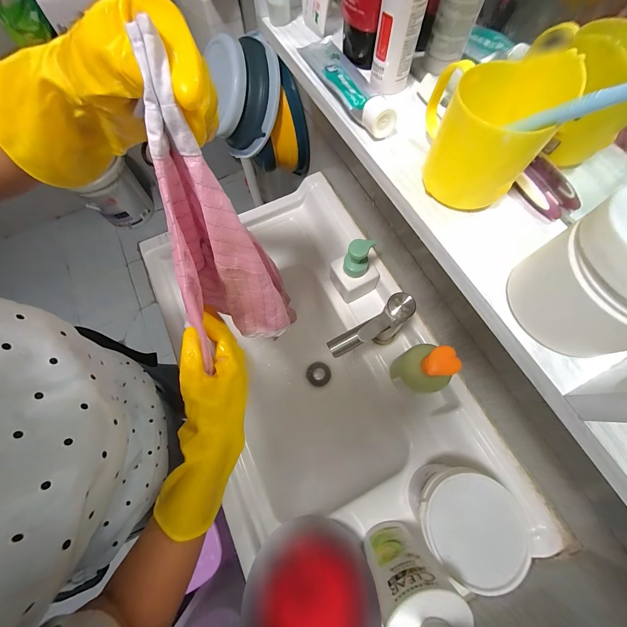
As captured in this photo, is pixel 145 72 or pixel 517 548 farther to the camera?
pixel 517 548

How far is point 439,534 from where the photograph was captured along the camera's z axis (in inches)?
13.30

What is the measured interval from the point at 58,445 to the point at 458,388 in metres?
0.515

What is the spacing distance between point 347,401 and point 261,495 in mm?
258

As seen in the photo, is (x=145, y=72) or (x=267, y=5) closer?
(x=145, y=72)

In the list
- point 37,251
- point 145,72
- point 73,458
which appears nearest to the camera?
point 145,72

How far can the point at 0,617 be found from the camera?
0.463 ft

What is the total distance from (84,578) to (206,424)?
0.232 metres

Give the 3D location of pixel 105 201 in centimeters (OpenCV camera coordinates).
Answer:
(-107.7, -57.9, 136.6)

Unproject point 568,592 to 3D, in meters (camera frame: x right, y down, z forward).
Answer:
(0.319, 0.349, 0.330)

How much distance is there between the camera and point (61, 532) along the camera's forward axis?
0.567 feet

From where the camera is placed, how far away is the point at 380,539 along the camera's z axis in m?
0.391

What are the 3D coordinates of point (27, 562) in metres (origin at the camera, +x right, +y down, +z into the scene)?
(-0.170, 0.148, 0.157)

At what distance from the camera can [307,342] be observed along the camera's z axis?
2.245 feet

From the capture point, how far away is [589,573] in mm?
333

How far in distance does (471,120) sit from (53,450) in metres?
0.364

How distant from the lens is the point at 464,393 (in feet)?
1.480

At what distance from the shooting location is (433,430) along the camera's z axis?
1.596ft

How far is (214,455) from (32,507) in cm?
14.1

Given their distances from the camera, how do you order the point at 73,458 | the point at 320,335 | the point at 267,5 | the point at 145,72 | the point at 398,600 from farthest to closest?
the point at 320,335
the point at 267,5
the point at 398,600
the point at 73,458
the point at 145,72

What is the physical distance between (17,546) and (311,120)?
729 mm

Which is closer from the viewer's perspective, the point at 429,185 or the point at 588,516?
the point at 429,185

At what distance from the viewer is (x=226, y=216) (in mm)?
222
